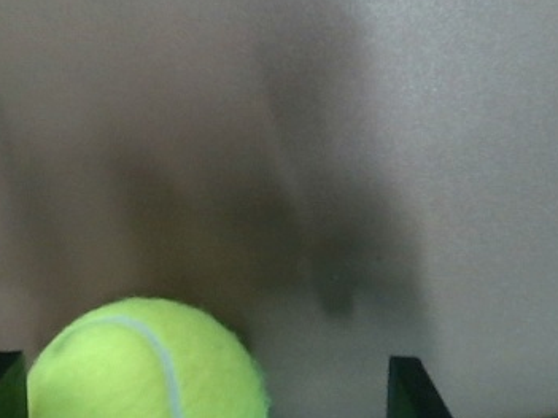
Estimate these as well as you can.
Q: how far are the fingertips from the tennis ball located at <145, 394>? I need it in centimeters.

About 2.1 cm

